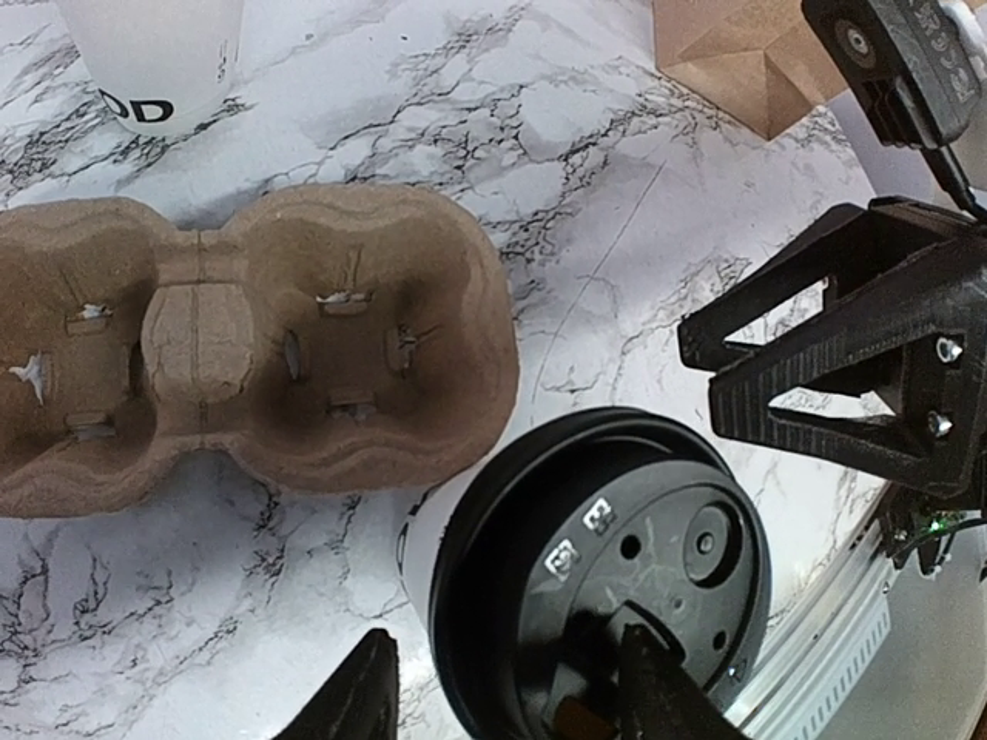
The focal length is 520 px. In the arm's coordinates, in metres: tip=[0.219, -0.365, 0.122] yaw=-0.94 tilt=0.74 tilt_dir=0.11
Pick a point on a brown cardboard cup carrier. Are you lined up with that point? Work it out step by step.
Brown cardboard cup carrier: pixel (324, 339)
Going straight down, the gripper lands at: (507, 650)
Offset right in the picture ≈ -0.029 m
Offset up in the picture ≈ 0.089 m
Picture right, in the arm's axes = (cos(yaw), sin(yaw)) = (cos(-0.94), sin(-0.94)) = (0.590, -0.808)
Picture up, in the arm's axes = (-sin(yaw), cos(yaw)) = (0.808, 0.590)
Move = offset right × picture right + offset up × picture up = -0.029 × (0.590, -0.808) + 0.089 × (0.808, 0.590) = (0.055, 0.076) m
New position = tip + move = (0.219, -0.365) + (0.055, 0.076) = (0.274, -0.289) m
Distance to move = √(0.055² + 0.076²) = 0.094 m
Lined up (within 0.02 m)? 0.094 ≥ 0.02, so no
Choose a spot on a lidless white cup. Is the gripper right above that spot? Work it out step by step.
Lidless white cup: pixel (159, 57)
Going straight down, the gripper lands at: (507, 650)
Offset right in the picture ≈ -0.108 m
Offset up in the picture ≈ 0.177 m
Picture right, in the arm's axes = (cos(yaw), sin(yaw)) = (cos(-0.94), sin(-0.94)) = (0.590, -0.808)
Picture up, in the arm's axes = (-sin(yaw), cos(yaw)) = (0.808, 0.590)
Move = offset right × picture right + offset up × picture up = -0.108 × (0.590, -0.808) + 0.177 × (0.808, 0.590) = (0.079, 0.192) m
New position = tip + move = (0.219, -0.365) + (0.079, 0.192) = (0.298, -0.173) m
Distance to move = √(0.079² + 0.192²) = 0.208 m
Lined up (within 0.02 m)? 0.208 ≥ 0.02, so no
